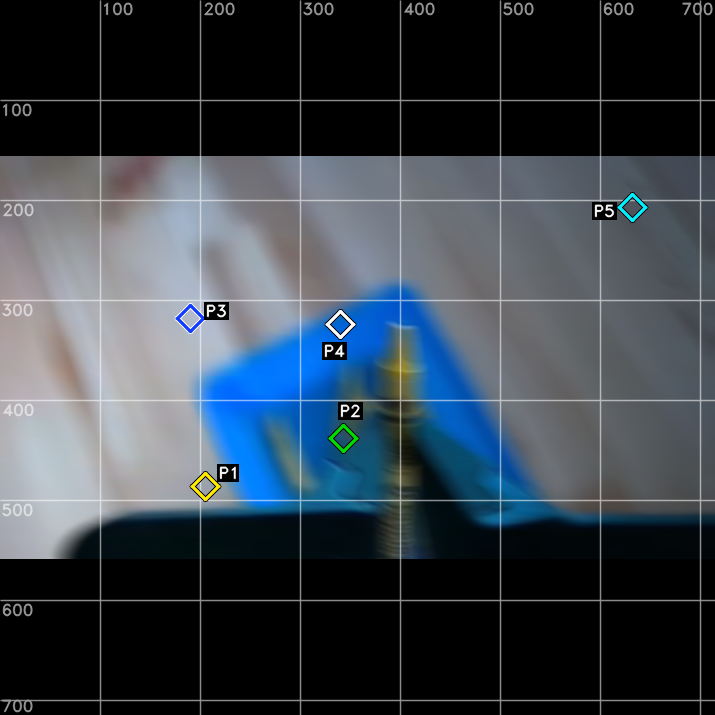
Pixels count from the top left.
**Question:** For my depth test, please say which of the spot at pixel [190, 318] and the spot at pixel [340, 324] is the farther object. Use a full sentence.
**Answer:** In terms of distance to the camera, between the spot at pixel [190, 318] and the spot at pixel [340, 324] the larger belongs to the spot at pixel [190, 318].

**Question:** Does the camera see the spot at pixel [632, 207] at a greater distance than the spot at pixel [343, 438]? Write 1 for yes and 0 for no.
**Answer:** 1

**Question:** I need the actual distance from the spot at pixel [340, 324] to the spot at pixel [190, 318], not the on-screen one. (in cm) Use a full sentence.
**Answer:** Measured point to point, the spot at pixel [340, 324] and the spot at pixel [190, 318] are 11.0 cm apart.

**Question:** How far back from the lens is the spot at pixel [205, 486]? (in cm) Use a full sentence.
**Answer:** Along the camera's viewing axis, the spot at pixel [205, 486] is 23.1 cm out.

